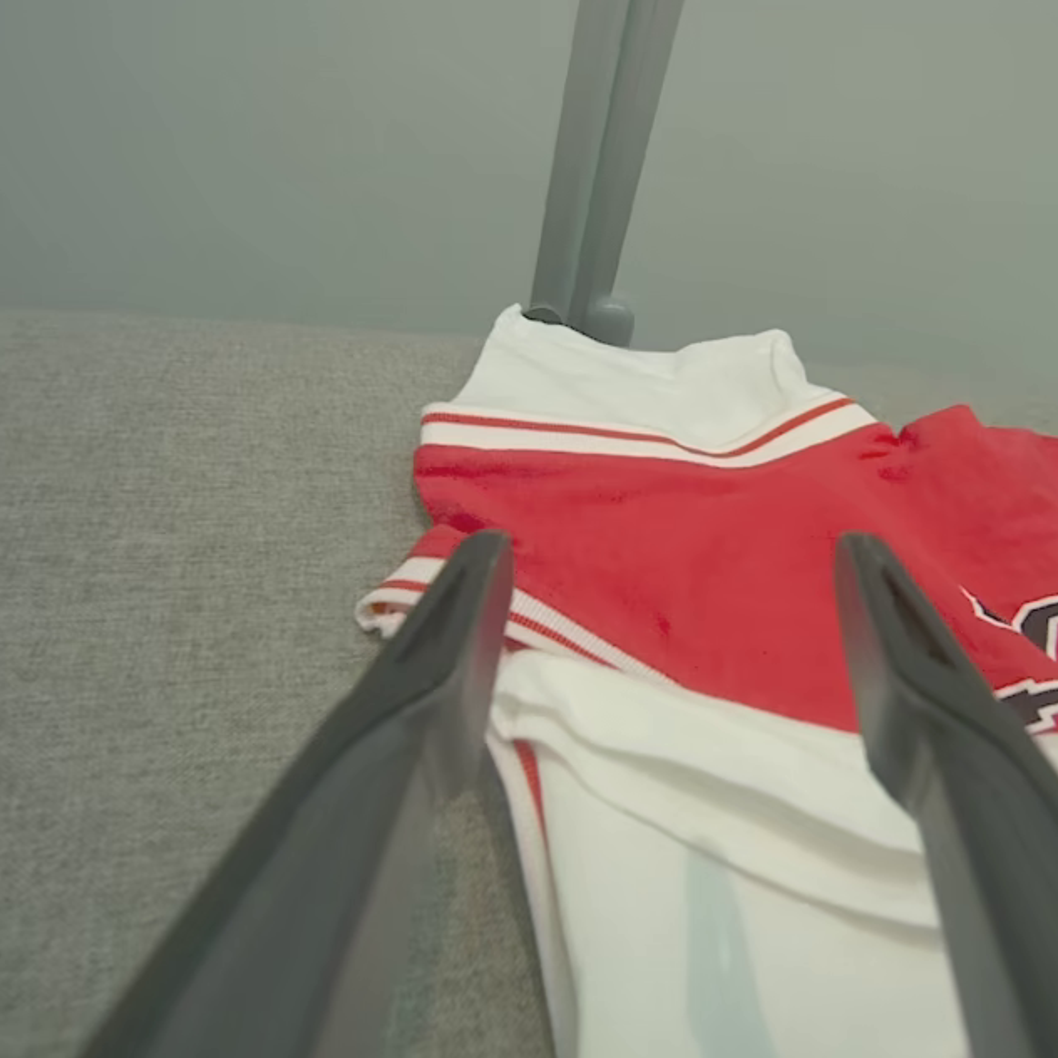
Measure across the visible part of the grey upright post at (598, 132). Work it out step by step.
Real size ≈ 6.6 cm
Endpoints: (557, 126), (648, 141)
Apparent size = √((648 - 557)² + (141 - 126)²) = 92 px
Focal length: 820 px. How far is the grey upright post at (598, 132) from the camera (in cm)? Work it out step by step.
Depth = focal length · real size / apparent size = 820 · 6.6 / 92 = 58.8 cm
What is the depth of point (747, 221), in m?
0.641
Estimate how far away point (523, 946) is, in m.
0.138
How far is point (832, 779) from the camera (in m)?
0.156
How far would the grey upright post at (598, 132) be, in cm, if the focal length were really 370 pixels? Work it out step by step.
Depth = focal length · real size / apparent size = 370 · 6.6 / 92 = 26.5 cm
